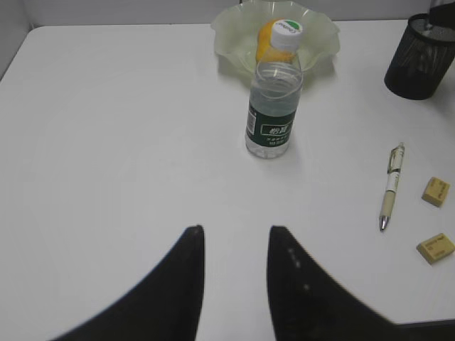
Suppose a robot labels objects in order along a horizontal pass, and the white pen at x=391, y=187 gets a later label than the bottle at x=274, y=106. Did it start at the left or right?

left

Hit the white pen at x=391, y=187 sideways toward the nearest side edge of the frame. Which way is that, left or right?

right

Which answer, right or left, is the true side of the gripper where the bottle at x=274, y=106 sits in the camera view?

right

